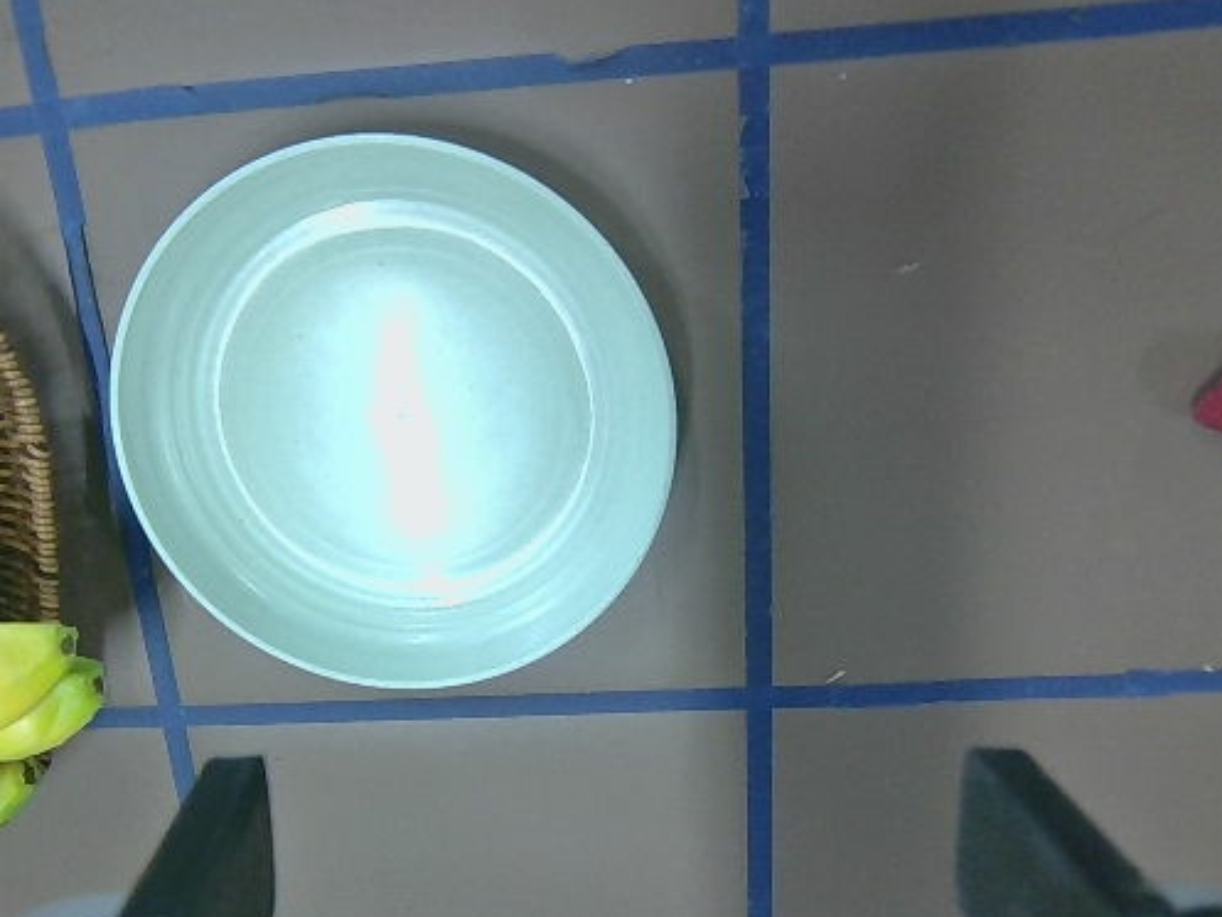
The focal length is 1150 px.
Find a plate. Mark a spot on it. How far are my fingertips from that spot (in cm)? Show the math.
Where the fingertips would meet: pixel (613, 774), depth ≈ 15.9 cm
Plate: pixel (394, 399), depth ≈ 40.8 cm
Forward = object depth − fingertip depth = 40.8 − 15.9 = 24.9 cm
Right of the fingertips ≈ -6.0 cm
Down from the fingertips ≈ -7.3 cm
Distance = √(forward² + right² + down²) = √(24.9² + (-6.0)² + (-7.3)²) = 26.6 cm
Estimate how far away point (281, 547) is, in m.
0.429
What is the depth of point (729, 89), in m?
0.372
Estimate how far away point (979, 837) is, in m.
0.138
